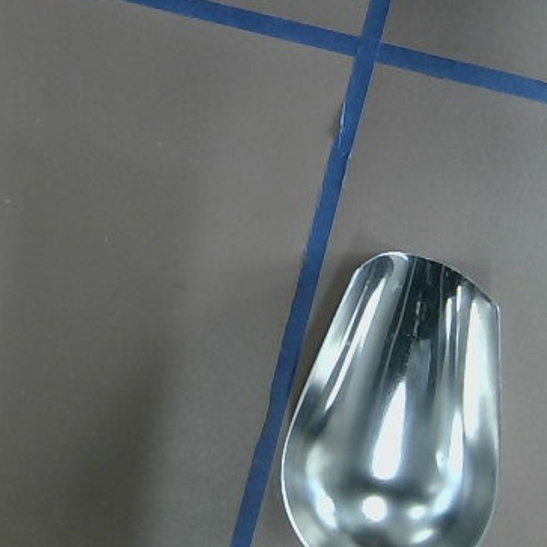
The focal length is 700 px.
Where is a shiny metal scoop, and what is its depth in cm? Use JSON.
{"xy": [391, 460], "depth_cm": 33.0}
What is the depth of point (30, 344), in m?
0.355
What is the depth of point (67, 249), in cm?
35.4
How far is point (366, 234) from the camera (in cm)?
35.0
